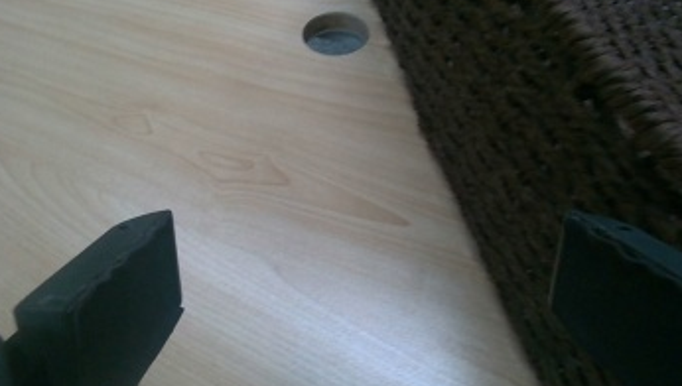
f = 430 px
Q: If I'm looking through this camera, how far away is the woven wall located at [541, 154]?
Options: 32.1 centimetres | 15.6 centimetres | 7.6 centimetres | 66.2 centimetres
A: 15.6 centimetres
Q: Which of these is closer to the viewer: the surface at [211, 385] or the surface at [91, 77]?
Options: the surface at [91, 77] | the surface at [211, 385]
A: the surface at [211, 385]
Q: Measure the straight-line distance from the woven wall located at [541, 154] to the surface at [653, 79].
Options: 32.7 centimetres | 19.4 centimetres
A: 19.4 centimetres
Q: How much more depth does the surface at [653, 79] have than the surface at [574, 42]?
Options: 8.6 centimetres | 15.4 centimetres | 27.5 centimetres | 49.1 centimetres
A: 15.4 centimetres
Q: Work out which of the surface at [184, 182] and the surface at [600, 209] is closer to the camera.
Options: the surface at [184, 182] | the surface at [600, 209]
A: the surface at [600, 209]
